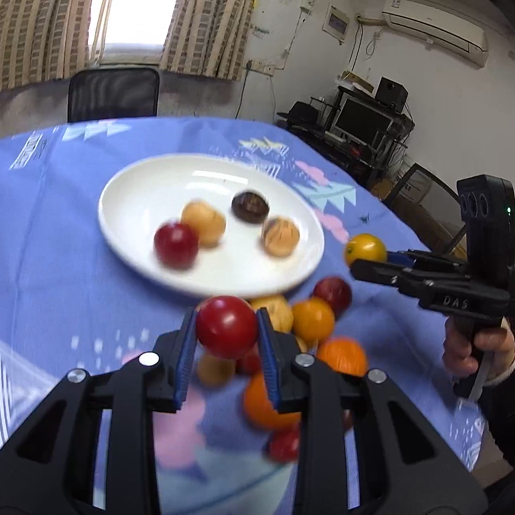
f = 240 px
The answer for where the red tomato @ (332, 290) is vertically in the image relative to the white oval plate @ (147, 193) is down.
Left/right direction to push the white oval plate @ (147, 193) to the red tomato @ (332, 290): right.
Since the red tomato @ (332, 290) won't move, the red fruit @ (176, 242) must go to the right in the image to meet it.
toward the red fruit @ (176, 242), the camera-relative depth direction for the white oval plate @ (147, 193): closer
